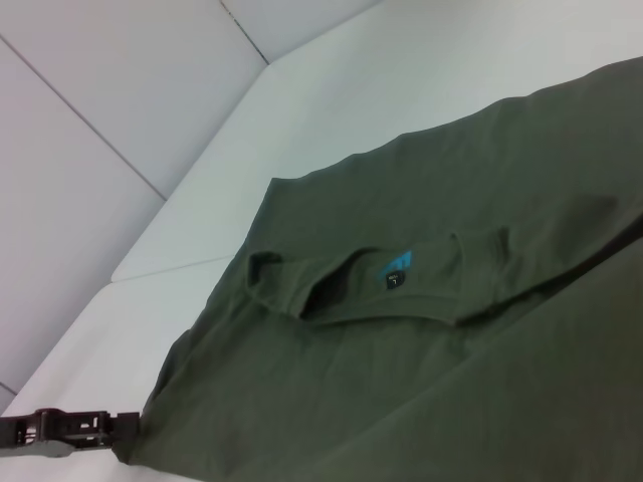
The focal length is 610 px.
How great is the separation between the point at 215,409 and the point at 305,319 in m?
0.10

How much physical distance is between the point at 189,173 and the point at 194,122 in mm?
120

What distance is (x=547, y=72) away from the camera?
0.58 m

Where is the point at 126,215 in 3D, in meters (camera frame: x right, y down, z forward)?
(-0.364, -0.051, 1.110)

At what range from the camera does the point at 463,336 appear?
15.21 inches

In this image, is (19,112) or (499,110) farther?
(19,112)

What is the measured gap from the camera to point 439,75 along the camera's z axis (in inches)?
29.04

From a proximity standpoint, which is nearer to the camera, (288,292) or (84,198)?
(288,292)

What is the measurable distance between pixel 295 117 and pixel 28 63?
0.45 metres

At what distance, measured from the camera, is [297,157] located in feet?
2.77

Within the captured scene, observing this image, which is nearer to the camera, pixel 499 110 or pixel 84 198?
pixel 499 110

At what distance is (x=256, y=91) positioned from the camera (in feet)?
4.16

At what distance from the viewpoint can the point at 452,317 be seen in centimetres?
40.1

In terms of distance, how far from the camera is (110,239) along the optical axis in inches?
42.91

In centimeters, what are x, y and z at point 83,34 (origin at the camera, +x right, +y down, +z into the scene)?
(-42.2, -36.3, 106.9)

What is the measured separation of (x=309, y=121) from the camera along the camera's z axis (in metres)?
0.92

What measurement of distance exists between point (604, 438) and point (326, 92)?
2.523ft

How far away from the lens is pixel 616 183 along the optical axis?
1.364 feet

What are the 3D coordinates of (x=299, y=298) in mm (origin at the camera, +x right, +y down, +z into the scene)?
(-25, 51, 556)

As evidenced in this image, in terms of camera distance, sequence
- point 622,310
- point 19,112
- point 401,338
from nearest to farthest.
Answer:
point 622,310, point 401,338, point 19,112

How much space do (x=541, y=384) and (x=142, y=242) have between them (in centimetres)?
83.5

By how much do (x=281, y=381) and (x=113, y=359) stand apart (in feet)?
1.19

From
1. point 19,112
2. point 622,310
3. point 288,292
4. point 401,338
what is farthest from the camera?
point 19,112
